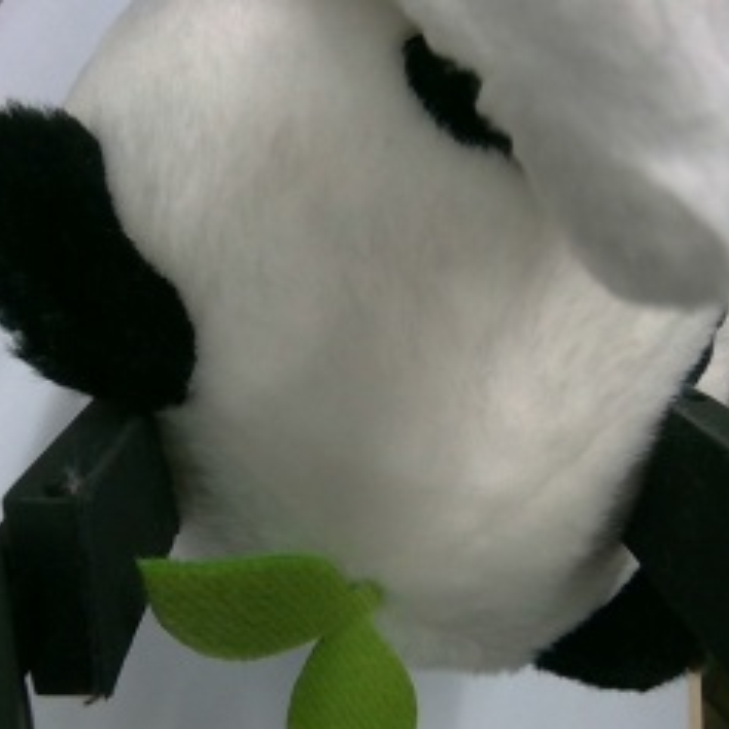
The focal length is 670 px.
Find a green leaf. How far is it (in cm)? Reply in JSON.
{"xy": [353, 696], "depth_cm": 8.6}
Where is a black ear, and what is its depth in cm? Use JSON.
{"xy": [78, 301], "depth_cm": 8.4}
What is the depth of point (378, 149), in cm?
8.9
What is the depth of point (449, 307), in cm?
9.2
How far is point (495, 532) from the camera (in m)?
0.102
